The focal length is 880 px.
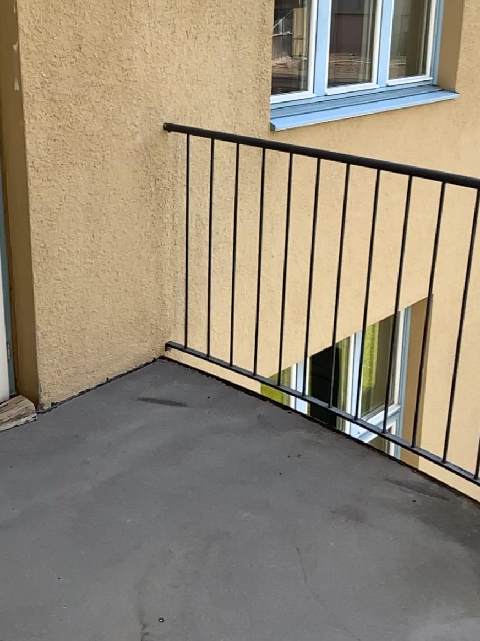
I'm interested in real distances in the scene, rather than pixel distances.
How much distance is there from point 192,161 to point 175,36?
0.52 m

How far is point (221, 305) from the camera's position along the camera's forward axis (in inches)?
161

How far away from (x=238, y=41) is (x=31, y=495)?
2081mm

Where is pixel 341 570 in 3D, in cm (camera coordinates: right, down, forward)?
(28, 70, 254)

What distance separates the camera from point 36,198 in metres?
3.13

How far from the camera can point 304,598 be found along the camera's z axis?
2422mm

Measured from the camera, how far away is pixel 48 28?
2948 millimetres

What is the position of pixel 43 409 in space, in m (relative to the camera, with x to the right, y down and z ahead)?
(-0.76, 0.34, 3.40)

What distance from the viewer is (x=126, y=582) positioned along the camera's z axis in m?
2.46

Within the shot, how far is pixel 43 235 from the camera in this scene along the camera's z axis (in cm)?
318

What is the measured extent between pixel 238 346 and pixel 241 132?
105 centimetres

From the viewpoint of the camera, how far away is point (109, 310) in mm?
3533

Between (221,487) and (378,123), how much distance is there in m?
2.71

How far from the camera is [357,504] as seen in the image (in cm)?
284

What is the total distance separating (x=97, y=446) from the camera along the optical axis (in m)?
3.15

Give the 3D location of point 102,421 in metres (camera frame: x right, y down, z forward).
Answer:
(-0.52, 0.38, 3.32)
